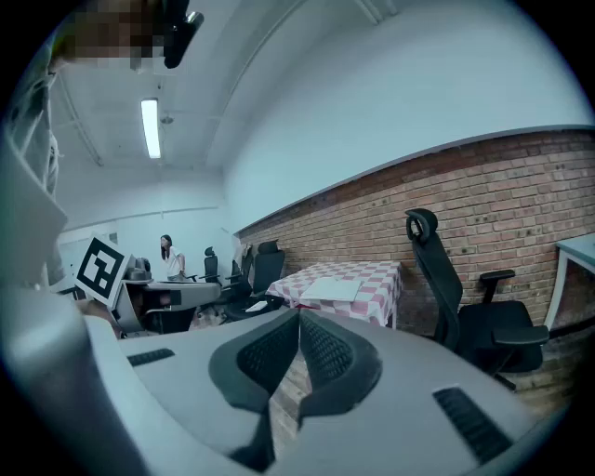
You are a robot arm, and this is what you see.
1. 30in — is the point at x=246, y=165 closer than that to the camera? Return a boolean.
False
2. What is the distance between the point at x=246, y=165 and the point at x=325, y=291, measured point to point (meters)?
2.264m.
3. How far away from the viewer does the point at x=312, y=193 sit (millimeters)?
1239mm.
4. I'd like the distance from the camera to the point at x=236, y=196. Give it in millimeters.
2556mm.
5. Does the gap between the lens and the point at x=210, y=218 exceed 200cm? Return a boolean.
True
